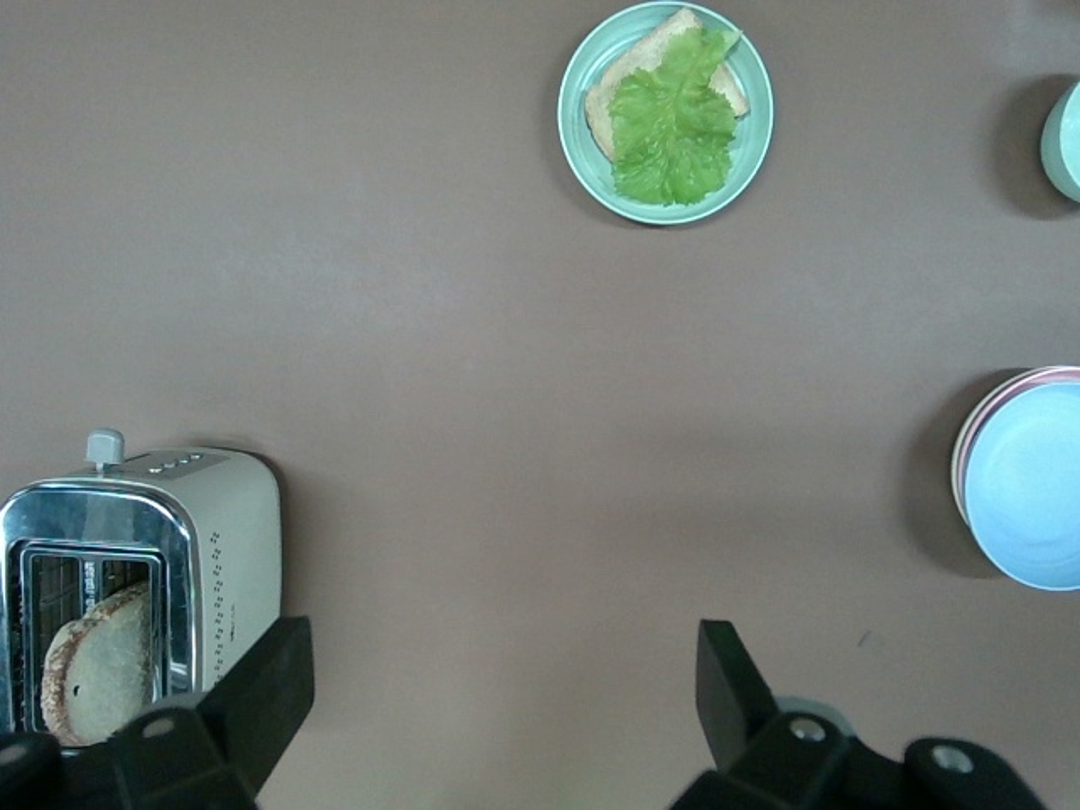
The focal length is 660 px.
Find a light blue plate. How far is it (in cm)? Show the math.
Location: (1021, 481)
Opposite edges: (1021, 394), (1021, 581)
Size in the image = 581 - 394 = 187 px
Real size: about 18.5 cm
Distance from the camera = focal length * real size / size in the image = 660 * 18.5 / 187 = 65.3 cm
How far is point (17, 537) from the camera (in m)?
0.479
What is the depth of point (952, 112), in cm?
62.8
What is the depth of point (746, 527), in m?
0.660
